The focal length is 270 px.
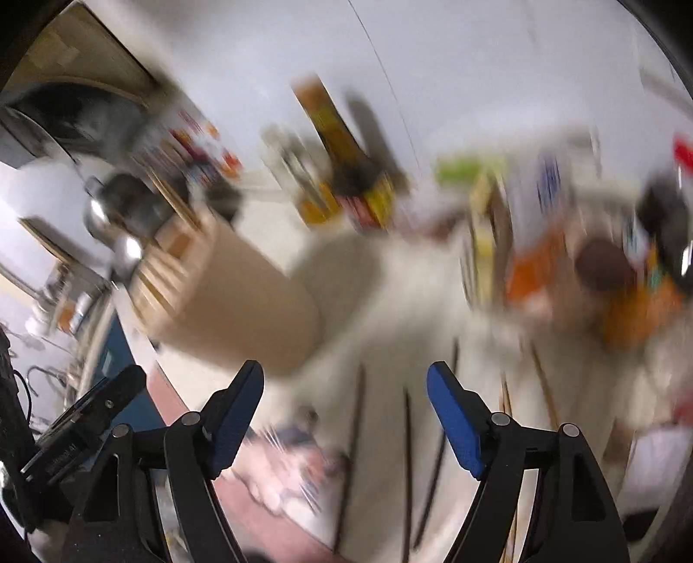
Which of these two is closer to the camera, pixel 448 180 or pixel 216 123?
pixel 448 180

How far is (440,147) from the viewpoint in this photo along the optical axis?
0.895 feet

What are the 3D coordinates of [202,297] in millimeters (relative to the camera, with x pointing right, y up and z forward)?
(-116, -2, 195)

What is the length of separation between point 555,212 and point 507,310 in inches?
4.92

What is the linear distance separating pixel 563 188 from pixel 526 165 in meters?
0.063

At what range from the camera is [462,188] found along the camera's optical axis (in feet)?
0.725

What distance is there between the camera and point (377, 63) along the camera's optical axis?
0.660 feet

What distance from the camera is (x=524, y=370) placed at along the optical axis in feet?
0.775

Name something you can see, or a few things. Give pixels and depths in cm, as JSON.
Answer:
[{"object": "holder", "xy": [233, 299], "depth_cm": 22.1}]

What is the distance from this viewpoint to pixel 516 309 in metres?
0.252

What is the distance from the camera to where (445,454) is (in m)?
0.232

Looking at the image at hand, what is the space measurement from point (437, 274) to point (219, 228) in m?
0.259

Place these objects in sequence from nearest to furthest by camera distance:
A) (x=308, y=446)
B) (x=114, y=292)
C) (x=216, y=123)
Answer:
(x=308, y=446), (x=216, y=123), (x=114, y=292)

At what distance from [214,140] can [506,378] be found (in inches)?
26.38

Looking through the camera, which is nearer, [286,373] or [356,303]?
[286,373]

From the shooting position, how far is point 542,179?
0.139 meters

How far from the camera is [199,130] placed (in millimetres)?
446

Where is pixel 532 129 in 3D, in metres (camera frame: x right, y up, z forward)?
(0.182, 0.161, 0.178)
